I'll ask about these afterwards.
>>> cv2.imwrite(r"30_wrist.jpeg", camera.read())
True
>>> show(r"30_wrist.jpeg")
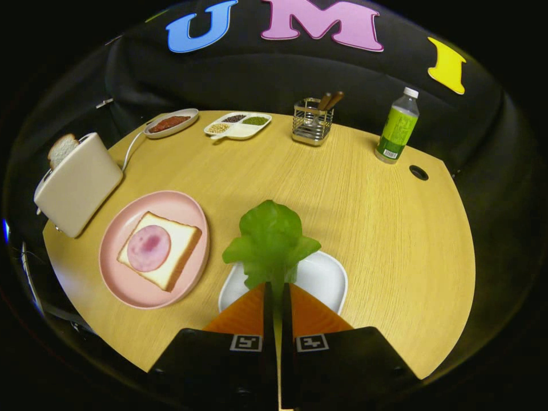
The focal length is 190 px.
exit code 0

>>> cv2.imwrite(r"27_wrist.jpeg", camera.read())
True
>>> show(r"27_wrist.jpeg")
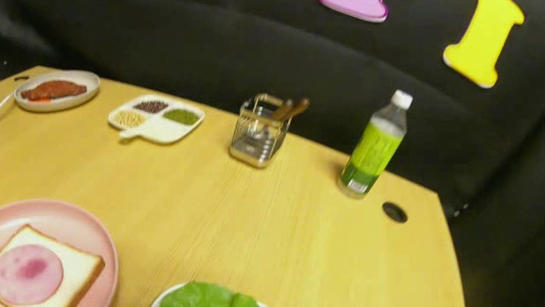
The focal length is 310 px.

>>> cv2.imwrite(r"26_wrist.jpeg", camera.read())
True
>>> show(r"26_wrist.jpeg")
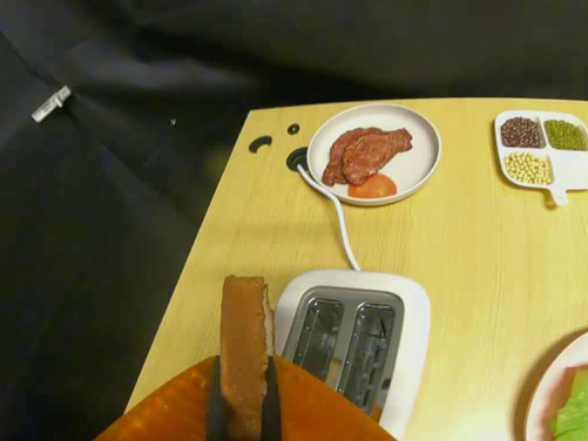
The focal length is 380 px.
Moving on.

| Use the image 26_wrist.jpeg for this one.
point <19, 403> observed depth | 56.1 cm. |
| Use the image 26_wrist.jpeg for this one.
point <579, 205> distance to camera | 41.5 cm. |
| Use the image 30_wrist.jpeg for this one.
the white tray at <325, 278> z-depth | 20.5 cm. |
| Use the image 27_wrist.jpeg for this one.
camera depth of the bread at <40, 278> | 20.5 cm. |
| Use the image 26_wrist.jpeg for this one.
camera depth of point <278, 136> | 68.3 cm. |
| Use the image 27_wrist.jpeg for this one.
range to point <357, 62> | 60.1 cm. |
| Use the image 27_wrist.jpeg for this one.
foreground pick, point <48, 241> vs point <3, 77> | Point <48, 241>. |
